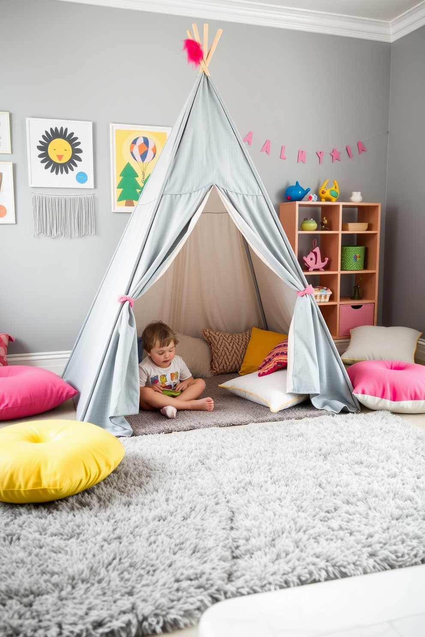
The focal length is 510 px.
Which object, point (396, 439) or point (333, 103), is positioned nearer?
point (396, 439)

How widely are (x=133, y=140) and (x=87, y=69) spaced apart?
570 mm

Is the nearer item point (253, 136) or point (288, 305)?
point (288, 305)

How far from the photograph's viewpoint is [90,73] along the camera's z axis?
3658 millimetres

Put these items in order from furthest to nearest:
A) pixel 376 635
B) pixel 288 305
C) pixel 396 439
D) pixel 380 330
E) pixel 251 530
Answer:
pixel 380 330
pixel 288 305
pixel 396 439
pixel 251 530
pixel 376 635

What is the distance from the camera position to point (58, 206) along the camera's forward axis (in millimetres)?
3678

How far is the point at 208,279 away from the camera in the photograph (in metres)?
3.67

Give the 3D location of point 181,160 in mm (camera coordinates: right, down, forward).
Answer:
(-164, -843, 2748)

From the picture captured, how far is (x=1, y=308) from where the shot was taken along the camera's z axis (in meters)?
3.70

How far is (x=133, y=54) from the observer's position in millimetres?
3732

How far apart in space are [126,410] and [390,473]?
1269 millimetres

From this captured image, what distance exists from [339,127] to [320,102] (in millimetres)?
258

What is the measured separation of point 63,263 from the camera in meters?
3.77

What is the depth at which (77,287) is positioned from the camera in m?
3.82

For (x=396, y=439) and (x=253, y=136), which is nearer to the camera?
(x=396, y=439)

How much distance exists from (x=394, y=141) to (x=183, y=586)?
4015 mm

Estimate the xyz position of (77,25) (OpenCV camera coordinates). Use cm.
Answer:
(-94, -205, 360)

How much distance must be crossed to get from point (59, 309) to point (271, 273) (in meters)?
1.60

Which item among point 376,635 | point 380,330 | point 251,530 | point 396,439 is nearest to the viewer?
point 376,635

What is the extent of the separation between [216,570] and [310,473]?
748mm

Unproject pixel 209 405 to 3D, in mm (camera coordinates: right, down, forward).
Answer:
(-18, 498, 2939)

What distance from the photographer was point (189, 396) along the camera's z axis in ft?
9.87

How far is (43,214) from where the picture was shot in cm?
365
